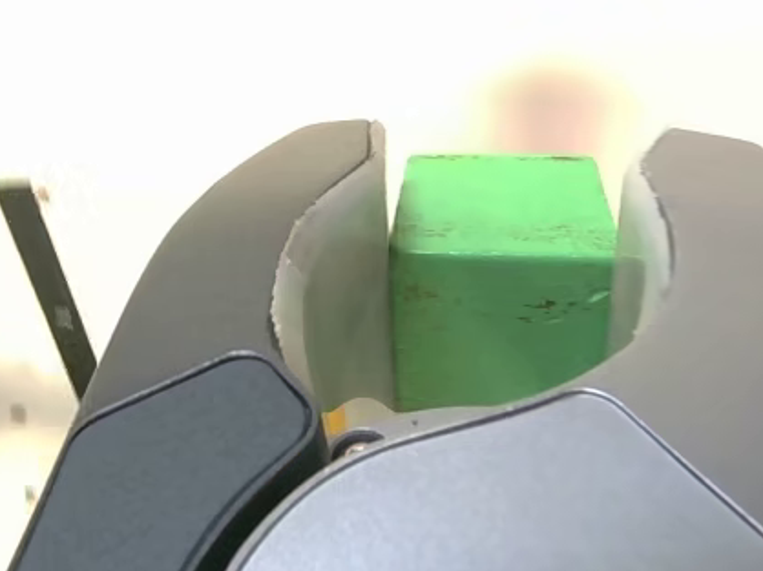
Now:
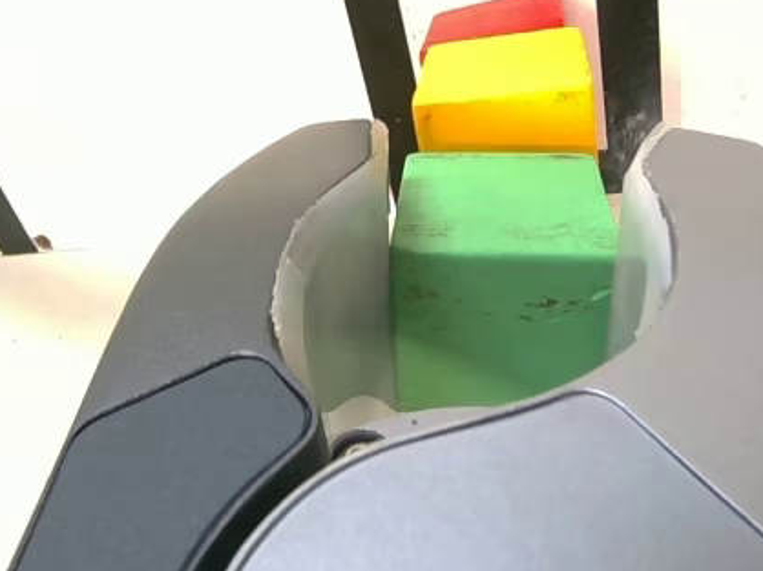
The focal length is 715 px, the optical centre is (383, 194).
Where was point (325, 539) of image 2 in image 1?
on the gripper
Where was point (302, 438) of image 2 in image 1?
on the gripper
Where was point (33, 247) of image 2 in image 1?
hidden
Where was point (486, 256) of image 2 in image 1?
moved
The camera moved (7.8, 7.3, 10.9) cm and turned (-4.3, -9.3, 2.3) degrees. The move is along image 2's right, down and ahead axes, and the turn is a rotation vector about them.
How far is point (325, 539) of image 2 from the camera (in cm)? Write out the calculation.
In image 1: it moves with the camera, so can't triangulate
Estimated depth ≈ 5.4 cm
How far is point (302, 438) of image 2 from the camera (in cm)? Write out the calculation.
In image 1: it moves with the camera, so can't triangulate
Estimated depth ≈ 6.5 cm
